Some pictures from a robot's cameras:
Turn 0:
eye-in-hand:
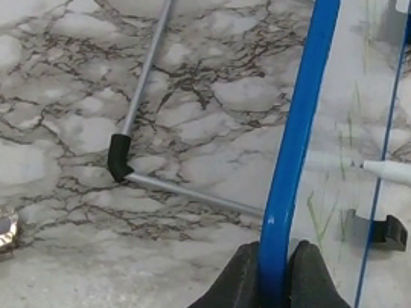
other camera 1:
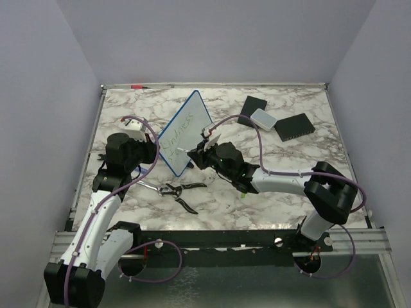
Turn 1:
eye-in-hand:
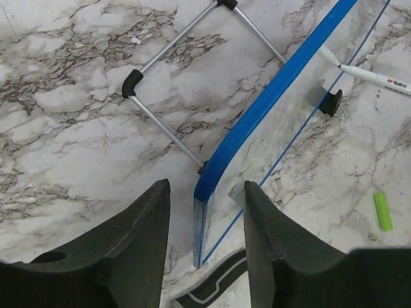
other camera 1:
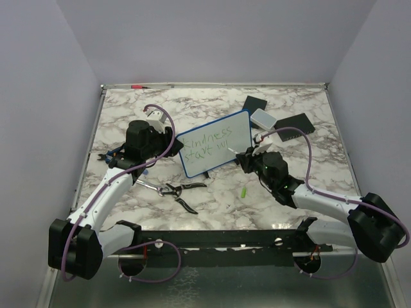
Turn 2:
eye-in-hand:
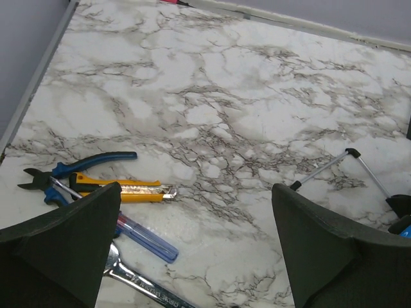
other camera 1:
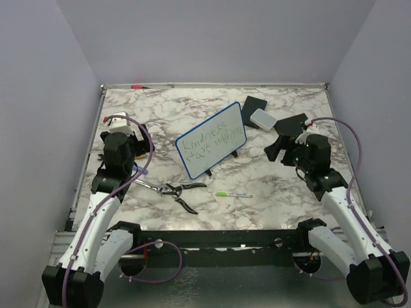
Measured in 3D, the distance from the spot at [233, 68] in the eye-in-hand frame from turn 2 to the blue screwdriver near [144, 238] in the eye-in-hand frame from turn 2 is 33.0 centimetres.
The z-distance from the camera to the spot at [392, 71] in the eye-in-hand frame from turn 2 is 52.2 centimetres.
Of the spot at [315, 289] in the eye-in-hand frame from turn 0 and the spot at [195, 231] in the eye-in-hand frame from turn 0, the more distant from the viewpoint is the spot at [195, 231] in the eye-in-hand frame from turn 0.
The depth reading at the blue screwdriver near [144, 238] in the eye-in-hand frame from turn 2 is 31.8 centimetres.
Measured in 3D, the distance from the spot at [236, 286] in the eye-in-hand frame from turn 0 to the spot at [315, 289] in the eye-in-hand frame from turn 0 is 1.5 centimetres.
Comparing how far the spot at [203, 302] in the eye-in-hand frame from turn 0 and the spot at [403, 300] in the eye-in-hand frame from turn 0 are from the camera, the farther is the spot at [403, 300] in the eye-in-hand frame from turn 0.
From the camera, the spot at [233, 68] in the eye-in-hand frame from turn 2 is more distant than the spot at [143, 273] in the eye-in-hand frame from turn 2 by 14.8 centimetres.
